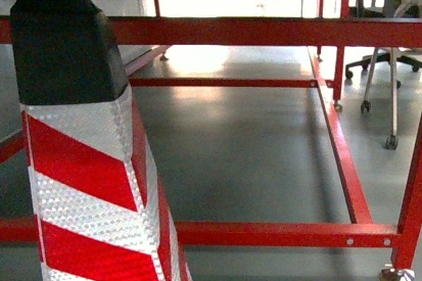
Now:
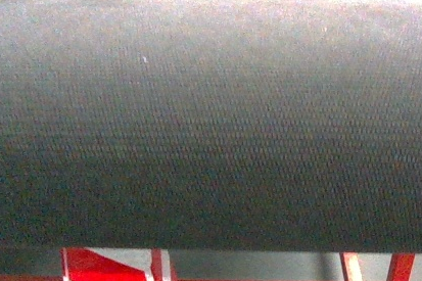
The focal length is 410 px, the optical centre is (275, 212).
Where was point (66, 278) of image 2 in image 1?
[33, 168]
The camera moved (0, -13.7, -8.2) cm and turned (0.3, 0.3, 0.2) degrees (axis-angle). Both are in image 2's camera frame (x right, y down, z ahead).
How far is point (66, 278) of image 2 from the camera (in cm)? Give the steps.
Match in image 1: (33, 168)
Lens distortion: small
With the camera's turn undone = (33, 168) rotated by (-0.3, -0.3, -0.2) degrees = (30, 171)
Shift in y = 171 - 278 = -107 px
Pixels from centre = 171 - 212 = -41 px
Depth = (focal length * move down - pixels from centre * move ahead) / shift = (410 * (-13.7) - (-41) * (-8.2)) / (-107) = (-5617 - 336.2) / (-107) = -5953.2 / (-107) = 55.6 cm
